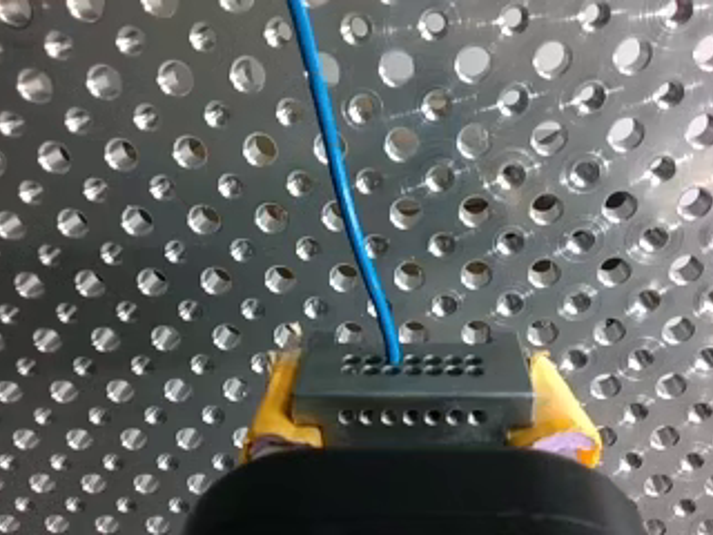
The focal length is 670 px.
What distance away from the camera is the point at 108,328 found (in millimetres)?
224

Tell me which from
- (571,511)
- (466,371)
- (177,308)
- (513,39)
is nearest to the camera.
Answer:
(571,511)

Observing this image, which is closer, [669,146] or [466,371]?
[466,371]

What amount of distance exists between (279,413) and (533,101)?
0.109m

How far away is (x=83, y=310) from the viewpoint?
0.221m

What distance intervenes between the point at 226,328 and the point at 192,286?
1.8 centimetres

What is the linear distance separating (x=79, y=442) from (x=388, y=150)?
0.510 feet

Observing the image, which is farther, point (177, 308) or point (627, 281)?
point (177, 308)

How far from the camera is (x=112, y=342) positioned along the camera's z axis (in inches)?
8.90

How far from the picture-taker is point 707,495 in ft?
0.725

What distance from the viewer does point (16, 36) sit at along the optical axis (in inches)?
7.41

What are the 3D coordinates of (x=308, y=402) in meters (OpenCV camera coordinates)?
(-0.008, 0.023, 0.115)

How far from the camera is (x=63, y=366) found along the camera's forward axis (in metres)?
0.231

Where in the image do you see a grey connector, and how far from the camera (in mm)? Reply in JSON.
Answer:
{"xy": [411, 391], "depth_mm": 113}

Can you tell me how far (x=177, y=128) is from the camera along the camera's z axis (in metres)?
0.193

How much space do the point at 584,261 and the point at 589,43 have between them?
0.061 metres

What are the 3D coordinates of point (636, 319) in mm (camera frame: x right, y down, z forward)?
(85, 16, 198)

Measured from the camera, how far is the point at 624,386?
0.208m

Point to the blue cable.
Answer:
(344, 190)
